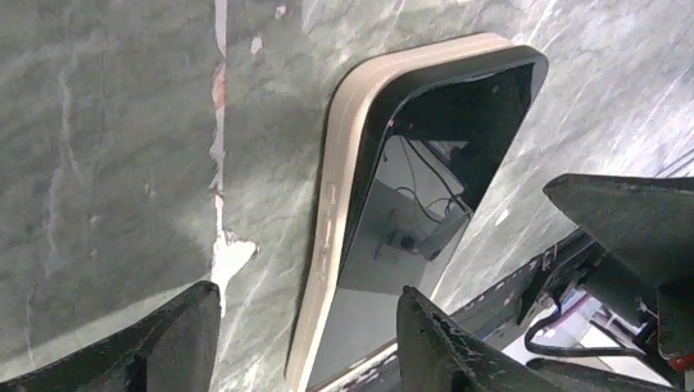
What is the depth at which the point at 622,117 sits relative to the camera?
1.090 feet

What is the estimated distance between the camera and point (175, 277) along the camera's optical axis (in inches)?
5.78

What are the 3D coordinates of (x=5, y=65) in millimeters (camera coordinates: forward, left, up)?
(90, 56, 21)

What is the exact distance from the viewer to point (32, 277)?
11.6 cm

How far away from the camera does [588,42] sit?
9.44 inches

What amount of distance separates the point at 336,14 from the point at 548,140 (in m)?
0.17

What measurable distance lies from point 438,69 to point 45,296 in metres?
0.11

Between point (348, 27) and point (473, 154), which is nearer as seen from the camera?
point (348, 27)

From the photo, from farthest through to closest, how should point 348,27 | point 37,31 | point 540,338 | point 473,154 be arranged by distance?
point 540,338
point 473,154
point 348,27
point 37,31

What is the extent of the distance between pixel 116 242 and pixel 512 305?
350 millimetres

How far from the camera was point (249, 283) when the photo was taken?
17.2cm

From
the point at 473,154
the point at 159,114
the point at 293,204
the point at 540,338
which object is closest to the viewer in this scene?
the point at 159,114

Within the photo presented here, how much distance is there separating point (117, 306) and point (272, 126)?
0.06 meters

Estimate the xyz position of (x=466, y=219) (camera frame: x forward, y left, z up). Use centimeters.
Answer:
(21.9, -4.7, -1.0)

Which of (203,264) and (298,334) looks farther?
(298,334)

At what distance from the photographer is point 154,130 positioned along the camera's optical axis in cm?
11.6

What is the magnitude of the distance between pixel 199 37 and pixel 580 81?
0.20m

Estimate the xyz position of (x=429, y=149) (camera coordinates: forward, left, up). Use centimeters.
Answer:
(16.4, -2.4, 1.3)

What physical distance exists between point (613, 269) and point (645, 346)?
6.3cm

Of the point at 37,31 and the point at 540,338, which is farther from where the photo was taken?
the point at 540,338

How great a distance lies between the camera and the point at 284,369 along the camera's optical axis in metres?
0.22

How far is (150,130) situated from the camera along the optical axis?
0.380ft

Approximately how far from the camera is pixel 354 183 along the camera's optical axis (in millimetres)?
155
